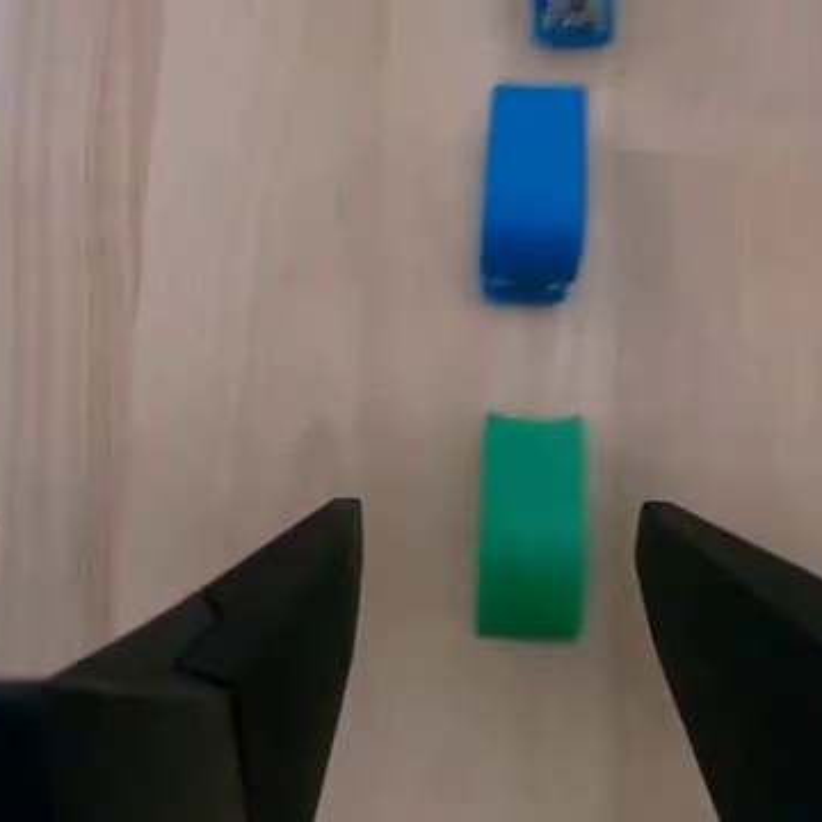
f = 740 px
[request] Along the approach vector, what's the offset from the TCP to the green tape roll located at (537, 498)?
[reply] ~0.012 m.
